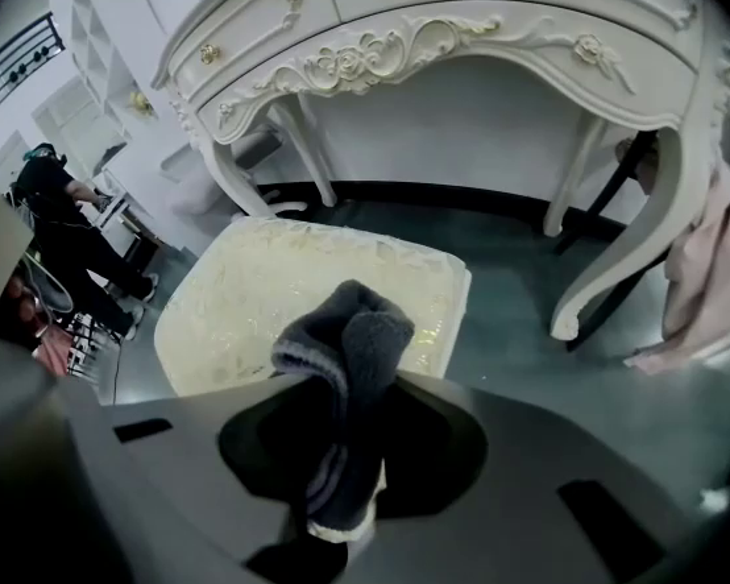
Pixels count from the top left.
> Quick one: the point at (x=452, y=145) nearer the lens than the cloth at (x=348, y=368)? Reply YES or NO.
NO.
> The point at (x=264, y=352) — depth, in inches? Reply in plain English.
The point at (x=264, y=352) has a depth from the camera of 5.8 in.
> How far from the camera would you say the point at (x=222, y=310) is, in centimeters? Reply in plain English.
From the lens, the point at (x=222, y=310) is about 17.8 cm away.
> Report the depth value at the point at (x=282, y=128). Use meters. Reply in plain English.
The distance between the lens and the point at (x=282, y=128) is 0.584 m.
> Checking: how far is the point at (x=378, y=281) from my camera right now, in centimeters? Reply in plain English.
Looking through the camera, the point at (x=378, y=281) is about 15.5 cm away.
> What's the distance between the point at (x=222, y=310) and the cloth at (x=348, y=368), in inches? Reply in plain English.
The distance of the point at (x=222, y=310) from the cloth at (x=348, y=368) is about 6.6 in.
